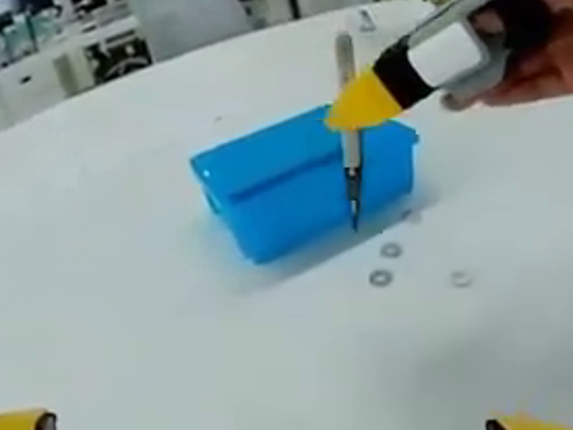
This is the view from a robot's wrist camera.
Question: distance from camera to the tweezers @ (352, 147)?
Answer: 23.7 cm

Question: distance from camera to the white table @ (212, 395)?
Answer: 23.9 cm

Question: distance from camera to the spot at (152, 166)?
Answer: 51.9 cm

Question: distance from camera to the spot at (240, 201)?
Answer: 39.9 cm

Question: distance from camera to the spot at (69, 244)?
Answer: 40.8 cm

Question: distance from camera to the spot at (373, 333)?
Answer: 25.5 cm

